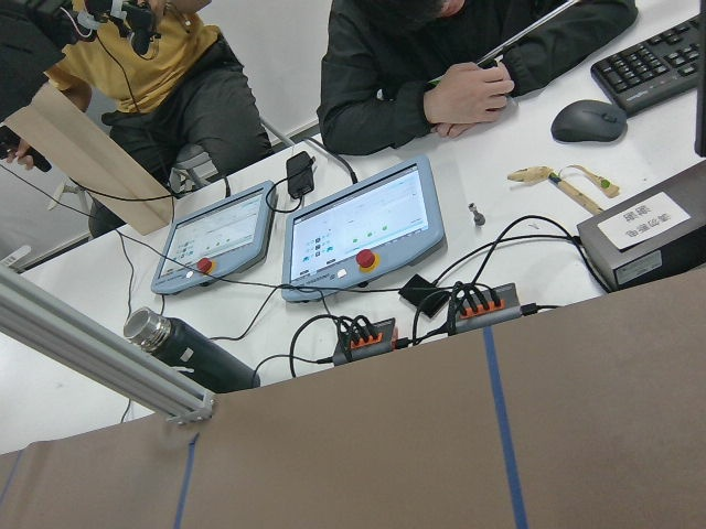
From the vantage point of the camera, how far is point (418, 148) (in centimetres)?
96.2

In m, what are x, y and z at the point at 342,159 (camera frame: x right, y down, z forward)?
(-0.024, -0.212, 1.039)

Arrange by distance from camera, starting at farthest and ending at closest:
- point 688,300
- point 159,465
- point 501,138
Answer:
point 501,138 → point 159,465 → point 688,300

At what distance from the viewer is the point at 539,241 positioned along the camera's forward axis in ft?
2.318

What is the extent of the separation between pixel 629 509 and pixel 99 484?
0.654m

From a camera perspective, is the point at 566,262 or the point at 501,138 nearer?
the point at 566,262

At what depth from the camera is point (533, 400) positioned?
0.480m

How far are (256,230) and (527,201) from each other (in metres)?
0.519

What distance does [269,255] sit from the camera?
3.284 ft

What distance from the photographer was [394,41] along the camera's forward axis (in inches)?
39.21

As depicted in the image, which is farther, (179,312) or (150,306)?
(150,306)

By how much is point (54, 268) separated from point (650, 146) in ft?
4.958

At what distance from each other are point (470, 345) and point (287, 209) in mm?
605

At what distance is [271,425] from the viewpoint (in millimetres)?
614

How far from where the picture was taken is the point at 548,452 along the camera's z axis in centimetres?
44.7

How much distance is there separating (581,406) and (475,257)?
0.323 m

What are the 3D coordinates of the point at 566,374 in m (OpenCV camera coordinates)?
(0.199, 0.105, 0.479)

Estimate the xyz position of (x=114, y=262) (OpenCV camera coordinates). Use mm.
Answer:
(-621, 0, 1318)

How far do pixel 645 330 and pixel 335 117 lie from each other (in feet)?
2.349

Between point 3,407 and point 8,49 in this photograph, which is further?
point 3,407

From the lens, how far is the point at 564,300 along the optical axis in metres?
0.638

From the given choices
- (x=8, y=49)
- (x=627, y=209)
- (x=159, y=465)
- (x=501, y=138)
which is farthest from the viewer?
(x=8, y=49)

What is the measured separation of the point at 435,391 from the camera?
1.756ft
